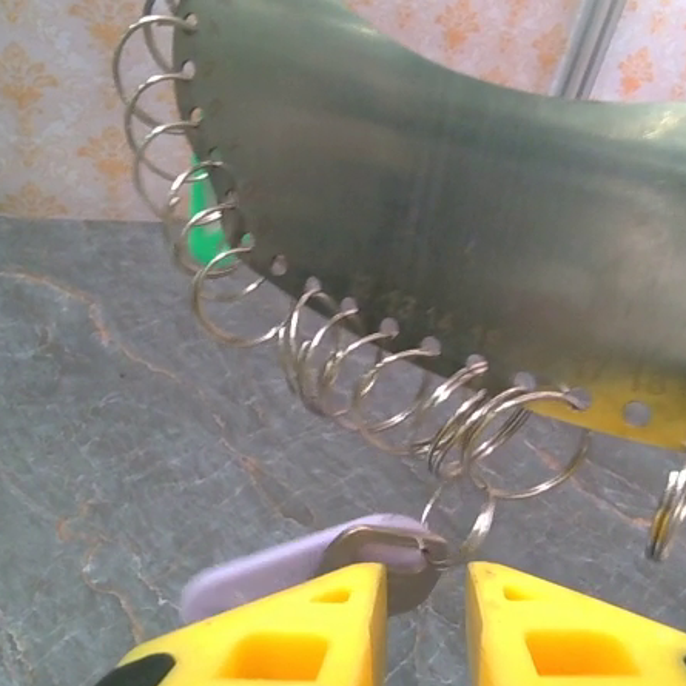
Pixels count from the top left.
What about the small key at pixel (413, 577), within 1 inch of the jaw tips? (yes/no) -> yes
